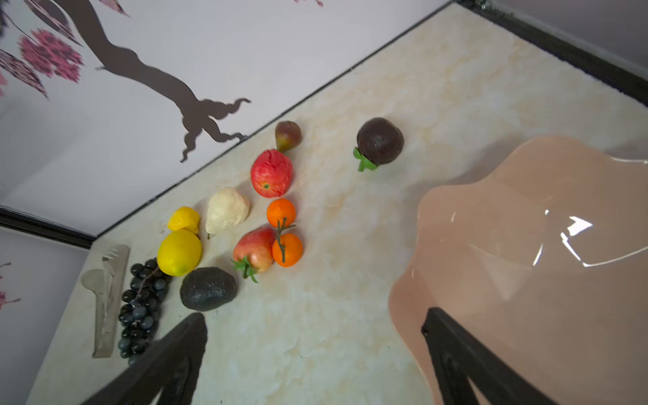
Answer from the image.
Of the avocado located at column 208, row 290 and the fruit bowl located at column 530, row 259, the object with the larger distance to the gripper's fingertips is the avocado.
Sliding the red apple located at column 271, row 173 over to the avocado would move it in the image in this vertical direction: down.
Side of the red apple the gripper is on (as seen in the image): right
Relative to the red apple, the fruit bowl located at column 530, row 259 in camera depth is closer.
